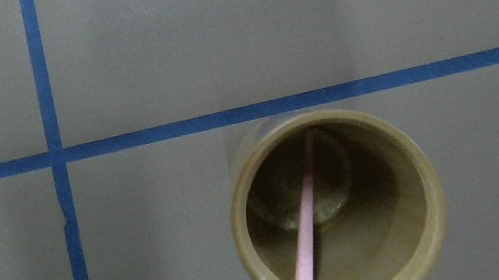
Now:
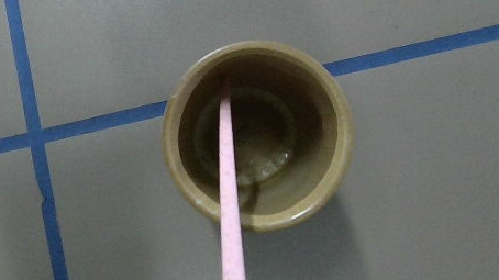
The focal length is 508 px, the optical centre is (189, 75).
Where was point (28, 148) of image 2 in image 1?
[48, 168]
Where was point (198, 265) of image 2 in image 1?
out of view
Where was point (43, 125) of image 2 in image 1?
[64, 144]
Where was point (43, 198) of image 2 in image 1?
[66, 220]
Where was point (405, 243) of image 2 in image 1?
[448, 269]
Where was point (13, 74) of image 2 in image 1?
[32, 89]
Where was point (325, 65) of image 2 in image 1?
[364, 80]
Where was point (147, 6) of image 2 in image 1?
[173, 16]
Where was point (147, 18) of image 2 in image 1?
[173, 29]
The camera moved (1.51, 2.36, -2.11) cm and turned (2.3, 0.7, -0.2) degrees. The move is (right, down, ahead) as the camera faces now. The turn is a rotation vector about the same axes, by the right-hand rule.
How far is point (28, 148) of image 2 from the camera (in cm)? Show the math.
Match in image 1: (48, 168)
Lens distortion: small
Corrected for the turn = (48, 168) rotated by (-2.3, -0.7, 0.2) degrees = (40, 189)
Shift in y = 189 − 148 = 41 px
Pixels from centre = 189 − 75 = 114 px
Depth = (focal length × move down − pixels from centre × move ahead) / shift = (508 × 2.36 − 114 × (-2.11)) / 41 = (1198.88 − (-240.54)) / 41 = 1439.42 / 41 = 35.1 cm
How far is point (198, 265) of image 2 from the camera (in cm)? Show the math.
Match in image 1: out of view, so can't triangulate
Estimated depth ≈ 33.7 cm
